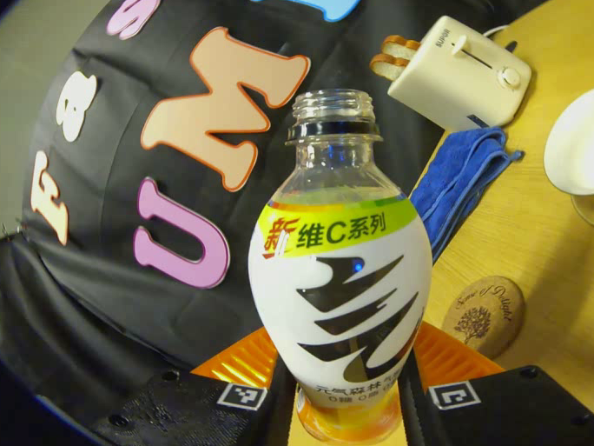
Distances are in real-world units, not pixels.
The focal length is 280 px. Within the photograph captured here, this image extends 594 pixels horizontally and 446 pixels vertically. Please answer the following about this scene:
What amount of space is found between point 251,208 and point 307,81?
1.303 ft

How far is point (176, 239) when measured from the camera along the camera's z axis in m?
0.793

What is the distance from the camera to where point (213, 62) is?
23.68 inches

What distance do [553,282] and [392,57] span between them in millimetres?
444

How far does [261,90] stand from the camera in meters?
0.622

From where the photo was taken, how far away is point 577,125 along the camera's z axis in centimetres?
11.2

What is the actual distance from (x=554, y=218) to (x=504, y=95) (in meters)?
0.235

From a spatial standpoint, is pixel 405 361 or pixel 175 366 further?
pixel 175 366

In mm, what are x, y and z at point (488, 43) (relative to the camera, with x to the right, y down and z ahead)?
(257, -290, 243)

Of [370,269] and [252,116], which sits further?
[252,116]

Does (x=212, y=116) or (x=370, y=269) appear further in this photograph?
(x=212, y=116)

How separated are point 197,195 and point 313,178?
0.699 meters

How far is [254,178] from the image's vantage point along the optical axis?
0.700m

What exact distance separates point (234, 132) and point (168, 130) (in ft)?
0.629

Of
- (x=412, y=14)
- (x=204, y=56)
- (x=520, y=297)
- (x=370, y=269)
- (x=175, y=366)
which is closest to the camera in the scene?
(x=370, y=269)

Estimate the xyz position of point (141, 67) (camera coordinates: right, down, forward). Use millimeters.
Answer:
(-507, -503, 627)

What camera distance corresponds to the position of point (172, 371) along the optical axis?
0.260 feet

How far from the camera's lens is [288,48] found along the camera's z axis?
58.6cm

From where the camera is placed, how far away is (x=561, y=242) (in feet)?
0.498

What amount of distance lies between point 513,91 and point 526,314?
0.341 metres

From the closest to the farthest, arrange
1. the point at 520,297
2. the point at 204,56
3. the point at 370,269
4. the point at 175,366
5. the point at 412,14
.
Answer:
the point at 370,269 < the point at 520,297 < the point at 412,14 < the point at 204,56 < the point at 175,366

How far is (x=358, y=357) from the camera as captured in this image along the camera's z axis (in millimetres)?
76

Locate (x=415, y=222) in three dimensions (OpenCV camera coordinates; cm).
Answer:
(3.6, 0.0, 7.9)
